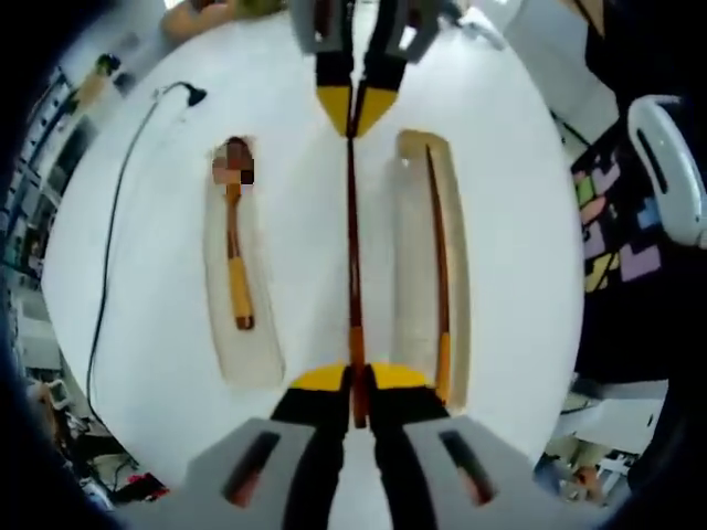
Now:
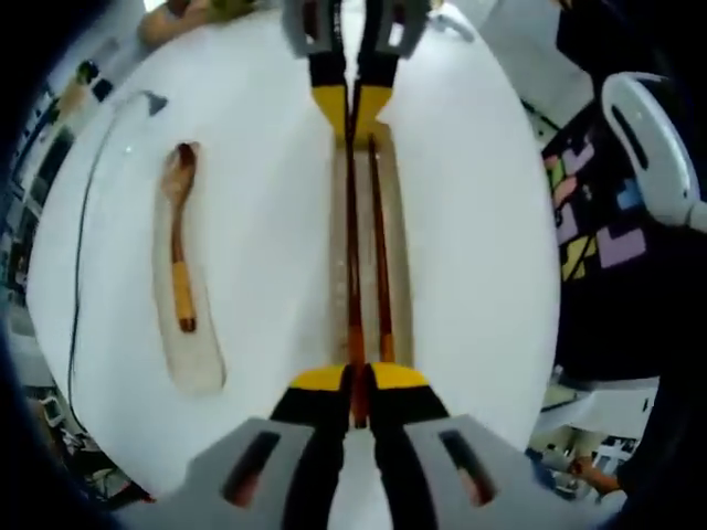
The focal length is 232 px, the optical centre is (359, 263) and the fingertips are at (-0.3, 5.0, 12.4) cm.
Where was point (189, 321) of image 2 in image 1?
[247, 319]
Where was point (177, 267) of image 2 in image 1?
[233, 263]
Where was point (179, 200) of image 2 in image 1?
[234, 194]
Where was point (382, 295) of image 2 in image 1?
[443, 297]
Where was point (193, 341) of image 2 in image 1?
[250, 339]
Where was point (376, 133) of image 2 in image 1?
[432, 142]
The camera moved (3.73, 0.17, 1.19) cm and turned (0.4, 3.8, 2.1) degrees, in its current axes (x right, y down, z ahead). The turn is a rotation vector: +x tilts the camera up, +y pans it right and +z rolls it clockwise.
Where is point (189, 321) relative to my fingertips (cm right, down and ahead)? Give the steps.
Match in image 1: (247, 319)
Lens distortion: too large to triangulate
Estimated depth: about 13.5 cm
Right of the camera: about -12.8 cm
Down from the camera: about 4.4 cm
Offset = (right, down, depth) - fingertips = (-12.8, 4.4, 13.5) - (-0.3, 5.0, 12.4) = (-12.5, -0.6, 1.1) cm
Between the fingers? no
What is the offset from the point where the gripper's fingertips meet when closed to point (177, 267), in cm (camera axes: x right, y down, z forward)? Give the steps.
Match in image 1: (233, 263)
Lens distortion: too large to triangulate
Estimated depth: about 14.1 cm
Right of the camera: about -14.4 cm
Down from the camera: about 0.4 cm
Offset = (right, down, depth) - fingertips = (-14.4, 0.4, 14.1) - (-0.3, 5.0, 12.4) = (-14.1, -4.6, 1.7) cm
Between the fingers? no
